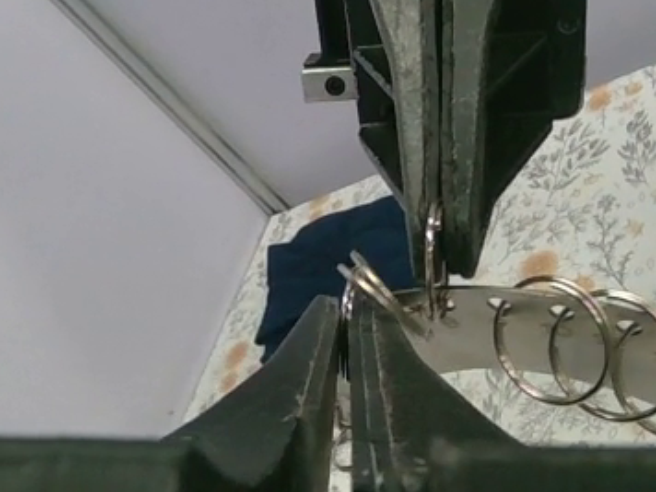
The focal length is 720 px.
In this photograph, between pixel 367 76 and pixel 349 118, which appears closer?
pixel 367 76

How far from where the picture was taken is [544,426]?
53.5 centimetres

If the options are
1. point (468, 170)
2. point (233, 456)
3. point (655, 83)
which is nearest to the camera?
point (233, 456)

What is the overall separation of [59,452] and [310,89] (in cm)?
18.0

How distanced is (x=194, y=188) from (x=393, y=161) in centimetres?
88.0

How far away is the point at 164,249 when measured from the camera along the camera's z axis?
957 mm

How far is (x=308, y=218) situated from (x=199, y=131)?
0.203 meters

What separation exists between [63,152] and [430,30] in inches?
32.22

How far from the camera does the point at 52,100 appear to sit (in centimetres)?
88.7

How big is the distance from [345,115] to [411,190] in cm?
85.0

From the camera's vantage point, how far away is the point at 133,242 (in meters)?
0.923

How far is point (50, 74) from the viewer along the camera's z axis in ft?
2.931

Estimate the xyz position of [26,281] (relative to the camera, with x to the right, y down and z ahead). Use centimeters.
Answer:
(-33.2, 3.8, 80.5)

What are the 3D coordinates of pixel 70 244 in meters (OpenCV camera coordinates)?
(-0.302, -0.003, 0.857)

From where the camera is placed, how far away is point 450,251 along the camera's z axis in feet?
0.419

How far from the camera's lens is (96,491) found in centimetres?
3.3

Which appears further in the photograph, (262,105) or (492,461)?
(262,105)

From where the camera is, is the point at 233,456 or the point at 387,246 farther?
the point at 387,246

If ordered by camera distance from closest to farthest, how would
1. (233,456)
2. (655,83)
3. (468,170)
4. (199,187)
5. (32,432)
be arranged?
(233,456) → (468,170) → (655,83) → (32,432) → (199,187)

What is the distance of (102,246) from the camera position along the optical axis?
34.90 inches

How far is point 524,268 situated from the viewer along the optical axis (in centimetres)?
66.0

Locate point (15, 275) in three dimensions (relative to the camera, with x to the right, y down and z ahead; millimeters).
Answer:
(-341, 32, 797)

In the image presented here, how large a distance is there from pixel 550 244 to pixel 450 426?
60.8 centimetres
